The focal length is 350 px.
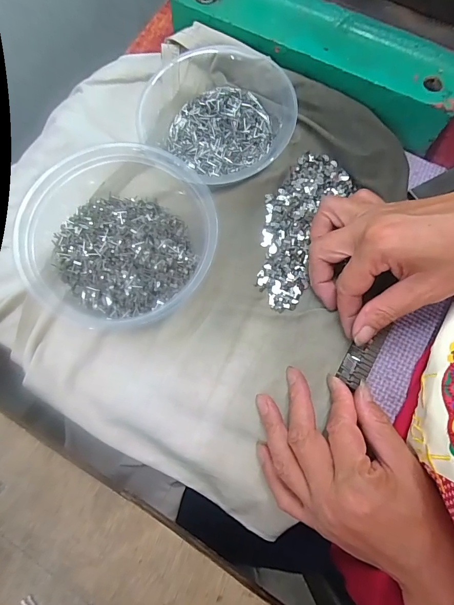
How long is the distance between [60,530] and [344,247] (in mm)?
253

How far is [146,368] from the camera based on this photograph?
0.27 metres

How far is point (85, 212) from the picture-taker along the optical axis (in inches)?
11.02

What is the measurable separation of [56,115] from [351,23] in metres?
0.27

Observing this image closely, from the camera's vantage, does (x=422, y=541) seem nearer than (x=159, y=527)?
Yes

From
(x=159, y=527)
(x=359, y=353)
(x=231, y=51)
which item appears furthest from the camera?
(x=231, y=51)

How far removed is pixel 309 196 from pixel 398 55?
0.14 meters

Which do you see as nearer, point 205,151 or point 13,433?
point 13,433

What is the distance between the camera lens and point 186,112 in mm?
313

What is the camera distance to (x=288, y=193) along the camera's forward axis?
299 mm

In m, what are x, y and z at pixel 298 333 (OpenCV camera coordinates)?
(0.055, 0.024, 0.272)

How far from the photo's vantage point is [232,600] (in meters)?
0.20

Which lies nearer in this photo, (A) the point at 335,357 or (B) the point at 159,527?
(B) the point at 159,527

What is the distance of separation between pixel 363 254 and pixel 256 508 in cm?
18.9

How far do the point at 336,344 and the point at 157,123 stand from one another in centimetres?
25.1

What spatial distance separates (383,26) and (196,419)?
1.133ft

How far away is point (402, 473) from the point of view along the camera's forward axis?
0.692ft

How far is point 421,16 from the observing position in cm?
28.5

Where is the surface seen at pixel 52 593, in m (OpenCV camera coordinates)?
(-0.100, 0.166, 0.203)

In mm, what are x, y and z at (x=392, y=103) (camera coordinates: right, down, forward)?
(136, -164, 292)

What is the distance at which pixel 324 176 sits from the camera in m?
0.30

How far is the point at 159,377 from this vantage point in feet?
0.86

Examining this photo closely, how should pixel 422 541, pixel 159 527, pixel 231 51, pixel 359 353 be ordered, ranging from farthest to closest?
pixel 231 51 → pixel 359 353 → pixel 159 527 → pixel 422 541
